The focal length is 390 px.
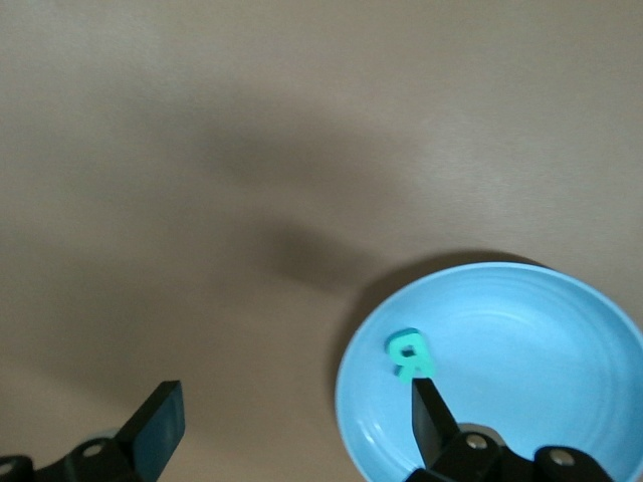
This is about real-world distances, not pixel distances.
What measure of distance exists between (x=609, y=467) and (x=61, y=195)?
42.2 centimetres

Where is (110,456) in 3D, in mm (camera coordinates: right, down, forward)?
(-56, 56, 100)

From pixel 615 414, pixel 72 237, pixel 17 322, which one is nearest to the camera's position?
pixel 615 414

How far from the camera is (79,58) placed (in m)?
0.263

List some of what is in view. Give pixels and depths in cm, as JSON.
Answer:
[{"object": "blue plate", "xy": [543, 332], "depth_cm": 25.1}]

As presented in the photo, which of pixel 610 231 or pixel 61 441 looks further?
pixel 61 441

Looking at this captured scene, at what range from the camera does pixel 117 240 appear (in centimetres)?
28.7

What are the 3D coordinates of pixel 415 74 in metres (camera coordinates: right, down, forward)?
(0.056, -0.103, 0.237)

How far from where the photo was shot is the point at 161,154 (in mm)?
269

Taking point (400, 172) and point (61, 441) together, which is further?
point (61, 441)

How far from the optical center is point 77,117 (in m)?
0.271

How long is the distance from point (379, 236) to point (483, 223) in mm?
67

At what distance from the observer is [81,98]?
268 mm

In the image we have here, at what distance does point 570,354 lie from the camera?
0.251 m

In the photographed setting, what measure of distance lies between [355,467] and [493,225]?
20.8cm

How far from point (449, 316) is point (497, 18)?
184 mm

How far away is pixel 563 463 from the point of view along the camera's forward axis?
9.2cm

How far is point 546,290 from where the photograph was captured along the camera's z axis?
0.238 metres
